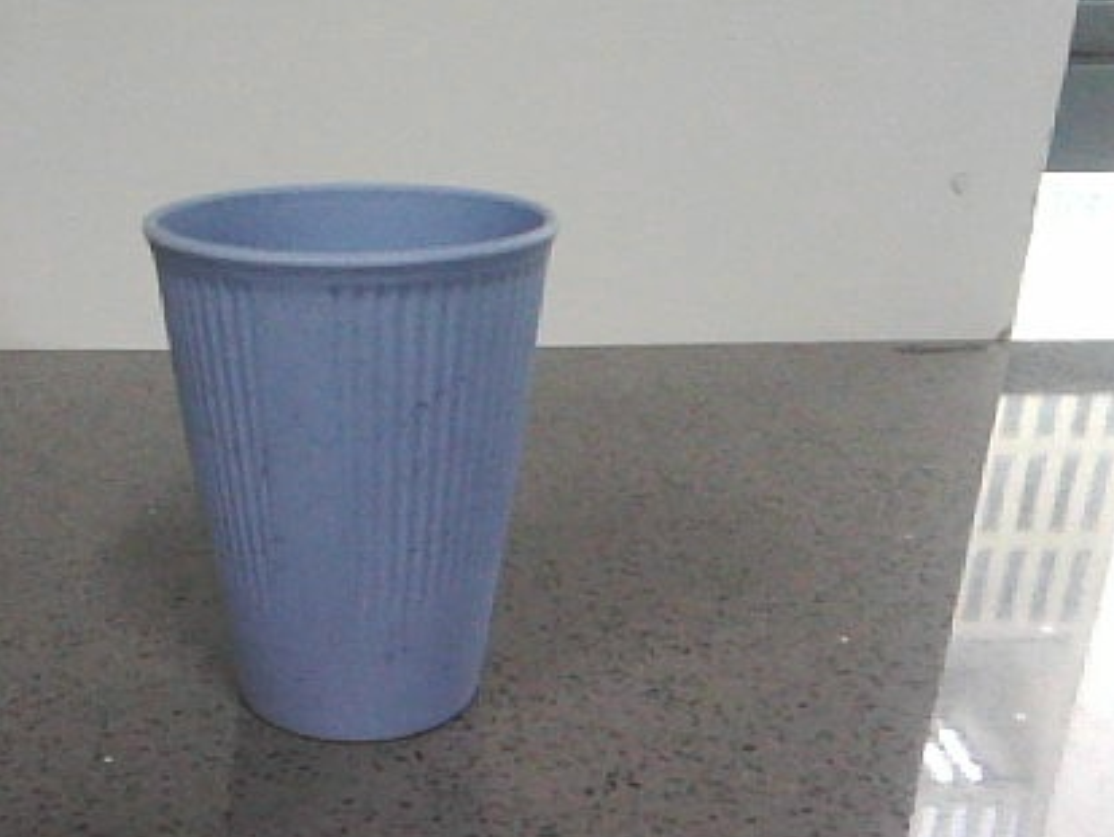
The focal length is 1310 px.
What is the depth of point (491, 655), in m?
0.318
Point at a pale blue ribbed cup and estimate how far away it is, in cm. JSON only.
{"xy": [351, 324], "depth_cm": 23.0}
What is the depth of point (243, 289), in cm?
23.2
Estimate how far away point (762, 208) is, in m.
0.546
